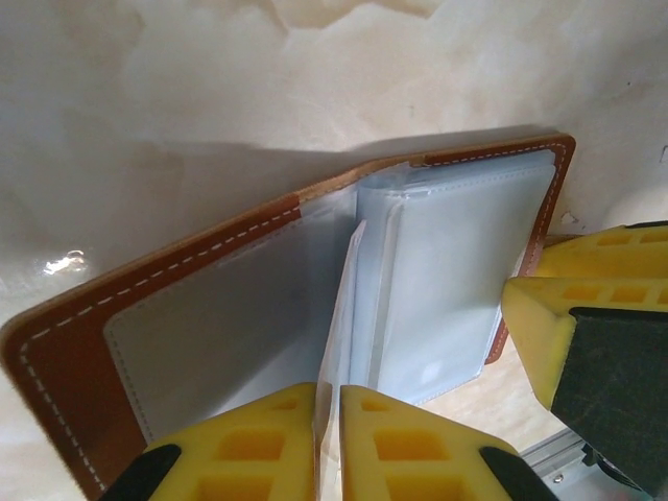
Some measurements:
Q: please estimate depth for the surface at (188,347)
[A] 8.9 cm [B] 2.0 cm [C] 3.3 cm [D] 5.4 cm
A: A
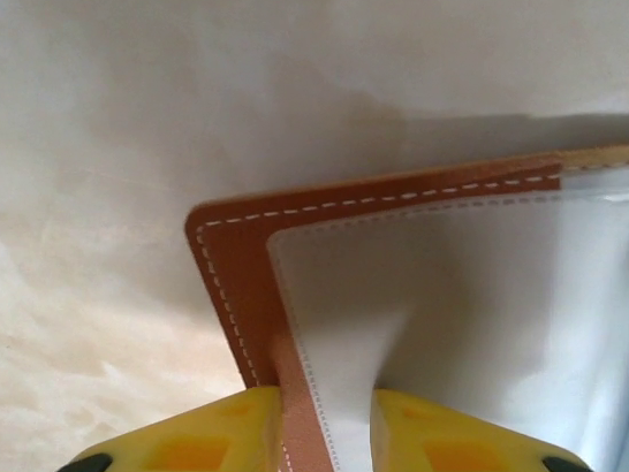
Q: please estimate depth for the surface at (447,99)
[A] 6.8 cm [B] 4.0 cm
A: A
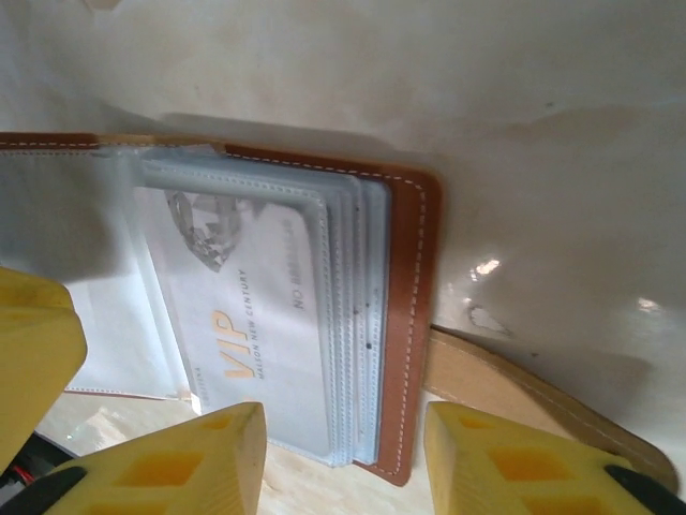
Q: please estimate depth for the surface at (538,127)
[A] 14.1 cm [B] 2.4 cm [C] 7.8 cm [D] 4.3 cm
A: C
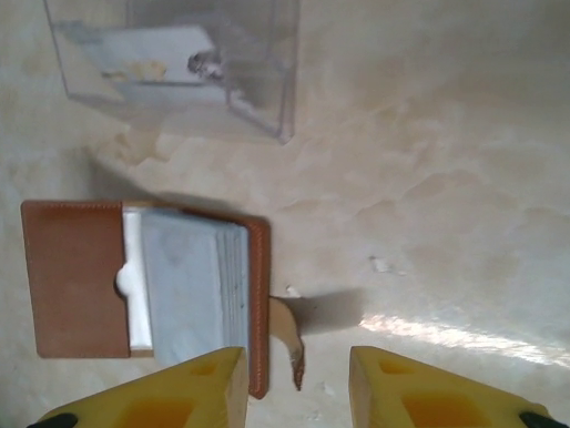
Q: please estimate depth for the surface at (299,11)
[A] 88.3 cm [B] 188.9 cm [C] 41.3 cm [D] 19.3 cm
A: D
